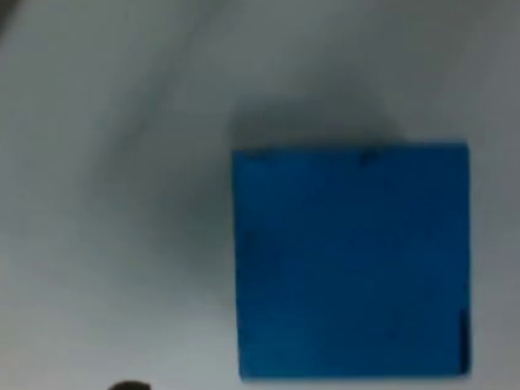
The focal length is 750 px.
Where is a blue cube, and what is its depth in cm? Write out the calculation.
Location: (352, 235)
Edge pixels: (236, 263), (469, 259)
Size in pixels = sqrt((469 - 236)^2 + (263 - 259)^2) = 233 px
Physical size ≈ 4.9 cm
Depth = focal length * physical size / size in pixels = 750 * 4.9 / 233 = 15.8 cm
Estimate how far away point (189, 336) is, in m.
0.216
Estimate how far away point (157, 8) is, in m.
0.211
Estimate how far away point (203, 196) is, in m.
0.213
